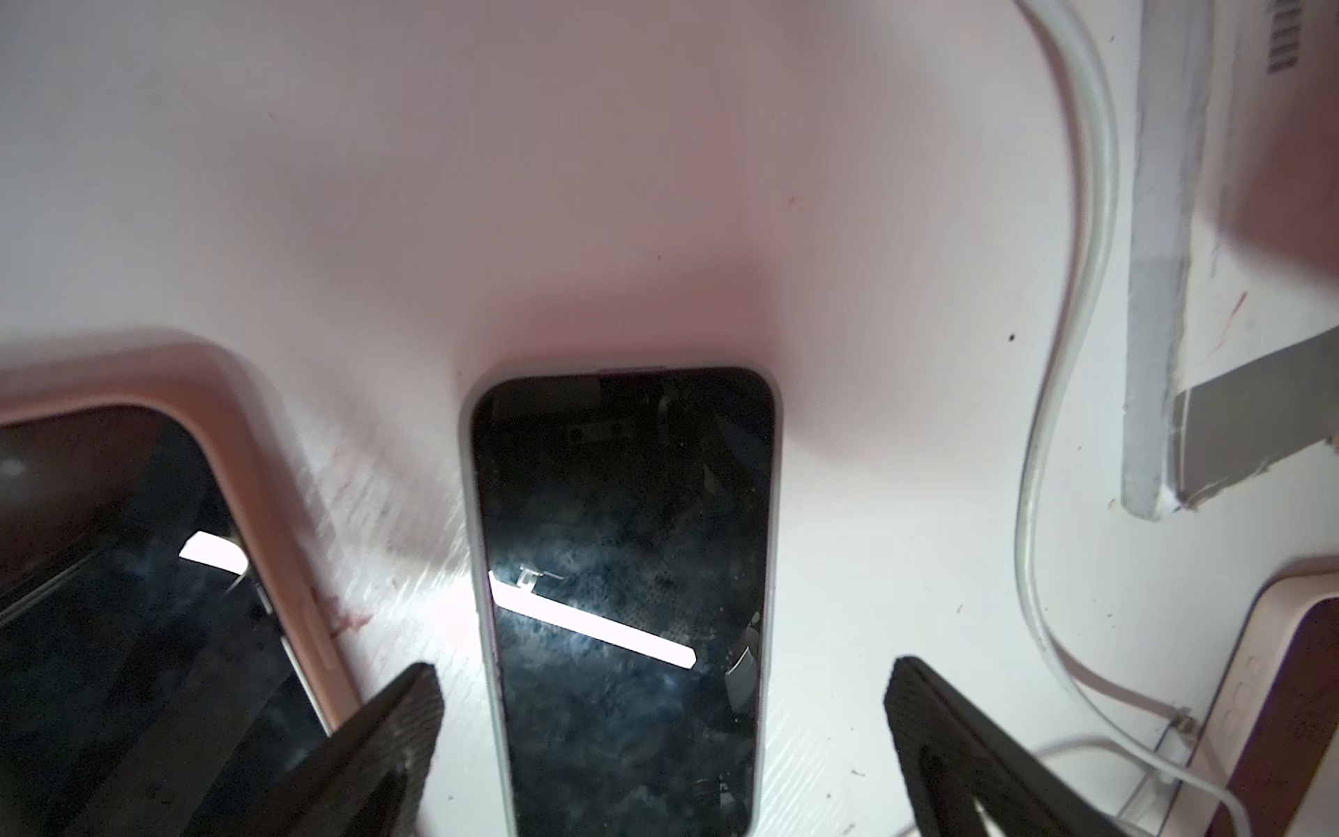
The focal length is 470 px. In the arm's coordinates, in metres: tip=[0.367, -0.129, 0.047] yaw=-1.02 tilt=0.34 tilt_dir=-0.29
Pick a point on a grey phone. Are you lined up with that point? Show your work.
Grey phone: at (623, 544)
Going straight down, the gripper lands at: (640, 603)
Error right in the picture ≈ -0.003 m
Error up in the picture ≈ 0.016 m
Picture right, in the arm's axes = (cos(yaw), sin(yaw)) = (cos(-1.02), sin(-1.02)) = (0.523, -0.852)
Picture up, in the arm's axes = (-sin(yaw), cos(yaw)) = (0.852, 0.523)
Move = error right × picture right + error up × picture up = -0.003 × (0.523, -0.852) + 0.016 × (0.852, 0.523) = (0.012, 0.011) m
Target = tip + move = (0.367, -0.129) + (0.012, 0.011) = (0.379, -0.118) m
Length of the move = √(0.012² + 0.011²) = 0.016 m
Lined up (within 0.02 m)? 0.016 < 0.02, so yes
